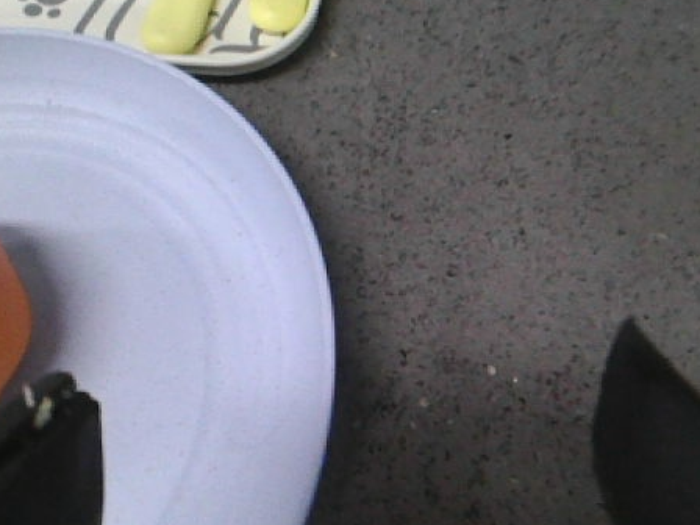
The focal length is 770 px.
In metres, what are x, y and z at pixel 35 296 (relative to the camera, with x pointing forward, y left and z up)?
(0.242, 0.099, -0.011)

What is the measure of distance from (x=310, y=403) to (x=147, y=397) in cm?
5.6

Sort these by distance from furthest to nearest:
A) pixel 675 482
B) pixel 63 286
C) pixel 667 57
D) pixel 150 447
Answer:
1. pixel 667 57
2. pixel 63 286
3. pixel 150 447
4. pixel 675 482

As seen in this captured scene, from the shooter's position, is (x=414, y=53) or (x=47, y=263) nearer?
(x=47, y=263)

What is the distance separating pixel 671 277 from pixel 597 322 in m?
0.028

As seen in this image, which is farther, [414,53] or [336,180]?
[414,53]

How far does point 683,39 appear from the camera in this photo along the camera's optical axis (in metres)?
0.278

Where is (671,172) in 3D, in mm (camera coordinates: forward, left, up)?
(255, -105, 30)

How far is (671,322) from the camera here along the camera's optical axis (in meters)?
0.234

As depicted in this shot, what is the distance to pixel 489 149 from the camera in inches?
10.25

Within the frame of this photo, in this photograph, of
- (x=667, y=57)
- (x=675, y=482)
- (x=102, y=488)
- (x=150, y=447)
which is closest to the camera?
(x=675, y=482)

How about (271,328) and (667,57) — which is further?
(667,57)

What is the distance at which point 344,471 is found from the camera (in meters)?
0.221

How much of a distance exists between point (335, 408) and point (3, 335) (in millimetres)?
93

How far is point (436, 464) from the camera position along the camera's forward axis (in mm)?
220

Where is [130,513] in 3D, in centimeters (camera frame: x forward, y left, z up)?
(21.6, 6.0, -6.9)

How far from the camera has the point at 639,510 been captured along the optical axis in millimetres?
105

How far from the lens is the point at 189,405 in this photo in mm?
225

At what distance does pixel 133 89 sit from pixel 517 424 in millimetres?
157

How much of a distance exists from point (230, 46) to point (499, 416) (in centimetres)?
15.9

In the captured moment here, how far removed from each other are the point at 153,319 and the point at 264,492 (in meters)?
0.066

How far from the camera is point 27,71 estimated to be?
0.830 feet

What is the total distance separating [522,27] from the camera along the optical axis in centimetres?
28.2
